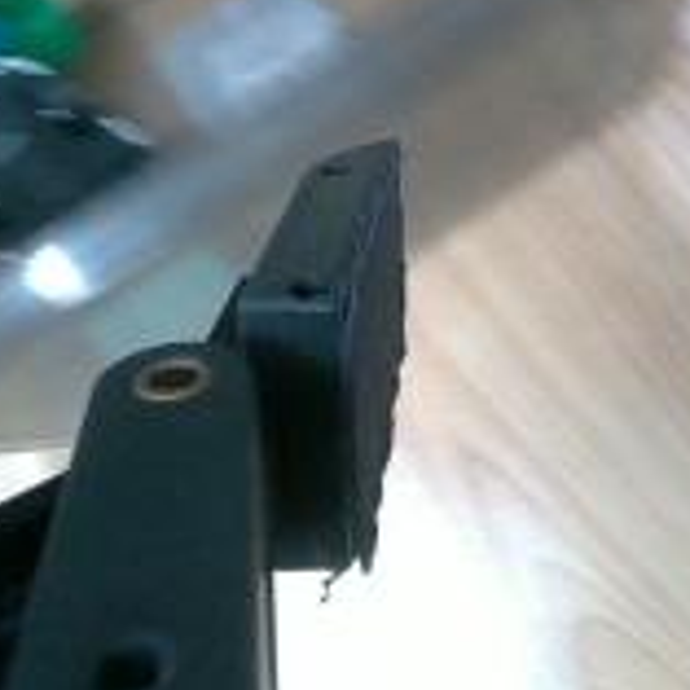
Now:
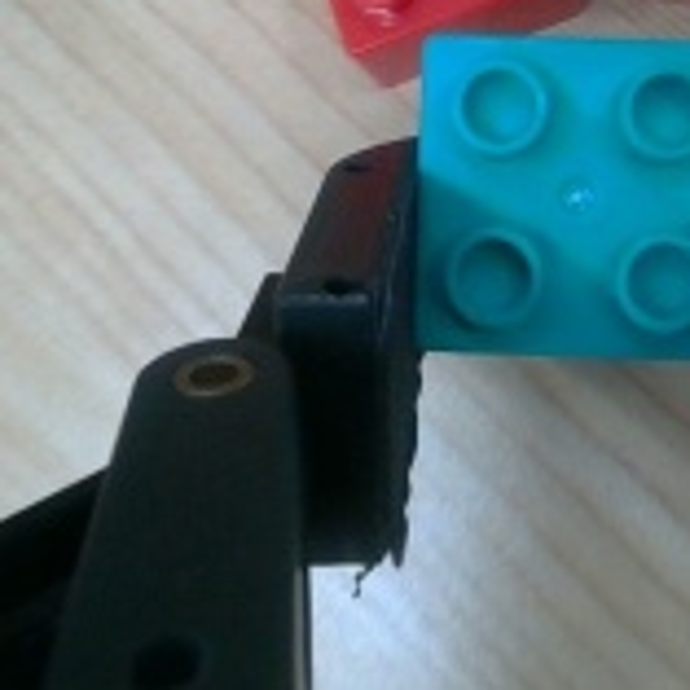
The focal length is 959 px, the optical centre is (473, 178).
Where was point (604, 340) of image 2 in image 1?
out of view
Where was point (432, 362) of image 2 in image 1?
out of view
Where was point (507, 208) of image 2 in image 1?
out of view
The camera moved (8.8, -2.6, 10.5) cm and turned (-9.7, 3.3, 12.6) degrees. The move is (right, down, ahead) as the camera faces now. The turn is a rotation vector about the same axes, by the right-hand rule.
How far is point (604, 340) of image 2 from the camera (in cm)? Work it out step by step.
In image 1: out of view, so can't triangulate
Depth by eye ≈ 9.5 cm
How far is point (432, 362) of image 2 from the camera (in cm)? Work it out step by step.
In image 1: out of view, so can't triangulate
Depth by eye ≈ 13.4 cm
